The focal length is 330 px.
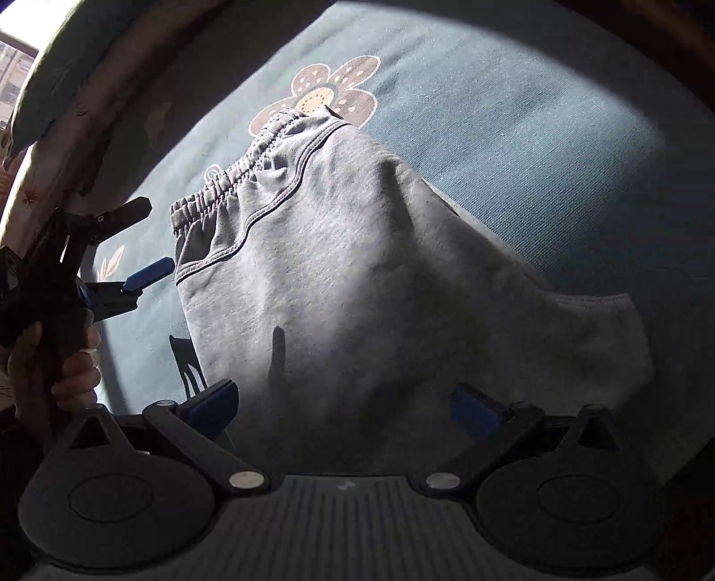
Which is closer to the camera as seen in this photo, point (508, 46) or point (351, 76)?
point (508, 46)

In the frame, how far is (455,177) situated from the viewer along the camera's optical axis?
22.9 centimetres

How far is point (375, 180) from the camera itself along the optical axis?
0.211 meters

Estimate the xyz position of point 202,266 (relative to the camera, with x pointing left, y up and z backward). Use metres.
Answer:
(0.128, 0.034, -0.270)

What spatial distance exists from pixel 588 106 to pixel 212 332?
37.0cm

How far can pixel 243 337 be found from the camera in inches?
9.39

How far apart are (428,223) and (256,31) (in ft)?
1.836

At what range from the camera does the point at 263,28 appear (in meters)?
0.426

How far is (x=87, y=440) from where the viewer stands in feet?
0.202

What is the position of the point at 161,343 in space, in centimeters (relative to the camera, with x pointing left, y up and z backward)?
(22.7, -4.7, -35.7)

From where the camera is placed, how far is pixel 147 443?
0.072 meters

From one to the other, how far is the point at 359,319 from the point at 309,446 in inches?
3.46

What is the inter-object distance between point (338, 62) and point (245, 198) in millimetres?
213

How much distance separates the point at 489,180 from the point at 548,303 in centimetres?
10.5

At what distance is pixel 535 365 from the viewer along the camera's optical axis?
162 mm

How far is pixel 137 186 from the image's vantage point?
0.486 meters

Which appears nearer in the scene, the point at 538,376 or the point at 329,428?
the point at 538,376

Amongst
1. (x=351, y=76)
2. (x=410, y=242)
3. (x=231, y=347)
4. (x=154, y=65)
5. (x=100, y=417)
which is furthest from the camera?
(x=154, y=65)

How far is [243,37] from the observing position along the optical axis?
1.483ft

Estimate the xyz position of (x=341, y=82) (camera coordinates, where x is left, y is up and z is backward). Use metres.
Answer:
(0.007, 0.243, -0.302)

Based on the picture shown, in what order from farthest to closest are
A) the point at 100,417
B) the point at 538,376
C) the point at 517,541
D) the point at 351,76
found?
the point at 351,76, the point at 538,376, the point at 100,417, the point at 517,541

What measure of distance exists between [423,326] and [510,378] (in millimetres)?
59
